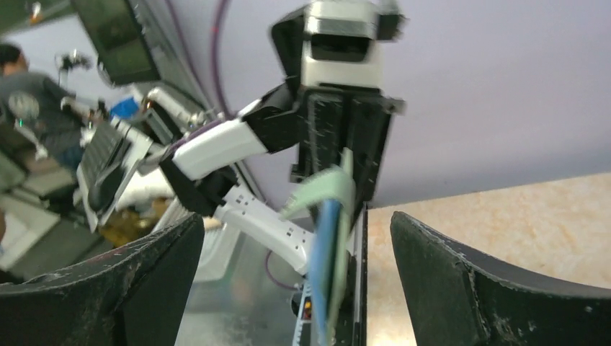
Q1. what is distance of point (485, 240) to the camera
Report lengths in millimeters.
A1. It's 626 millimeters away.

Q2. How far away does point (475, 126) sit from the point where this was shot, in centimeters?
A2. 68.4 centimeters.

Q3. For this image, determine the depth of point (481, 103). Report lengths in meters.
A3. 0.652 meters from the camera.

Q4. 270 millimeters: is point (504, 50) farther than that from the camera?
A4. yes

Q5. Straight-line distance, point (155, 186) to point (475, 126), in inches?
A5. Roughly 87.3 inches in a straight line.

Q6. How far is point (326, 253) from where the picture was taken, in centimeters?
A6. I'd say 15.4 centimeters.

